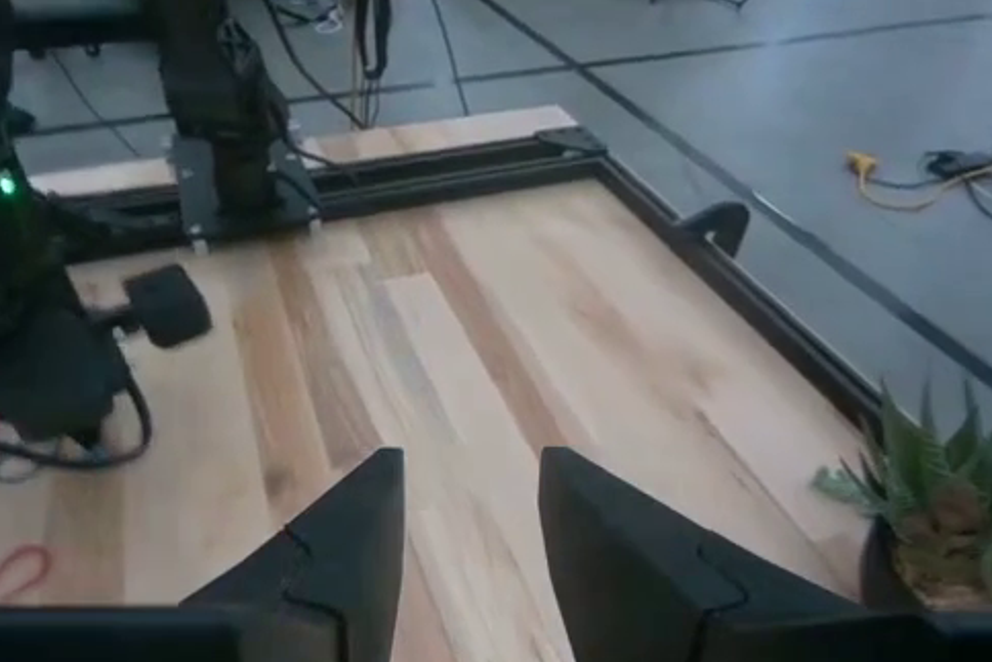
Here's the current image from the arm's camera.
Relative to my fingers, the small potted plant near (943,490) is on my right.
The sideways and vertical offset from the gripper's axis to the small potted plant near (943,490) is 24 cm right and 11 cm down.
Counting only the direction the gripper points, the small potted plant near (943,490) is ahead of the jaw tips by 18 cm.
